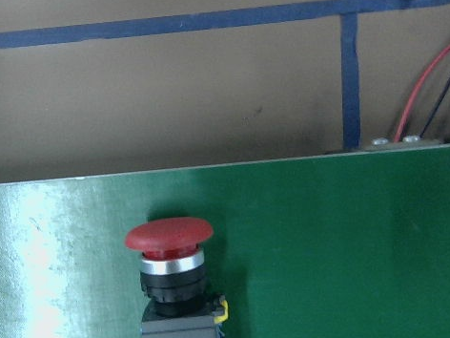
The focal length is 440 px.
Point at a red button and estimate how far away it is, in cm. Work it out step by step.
Position in the image: (173, 238)
Edges: (125, 241), (209, 235)
Size in pixels = √((209 − 125)² + (241 − 235)²) = 84 px
Actual size ≈ 4.0 cm
Depth = focal length × actual size / size in pixels = 440 × 4.0 / 84 = 21.0 cm
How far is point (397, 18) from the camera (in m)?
0.26
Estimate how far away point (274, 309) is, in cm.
21.6
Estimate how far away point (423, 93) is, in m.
0.27
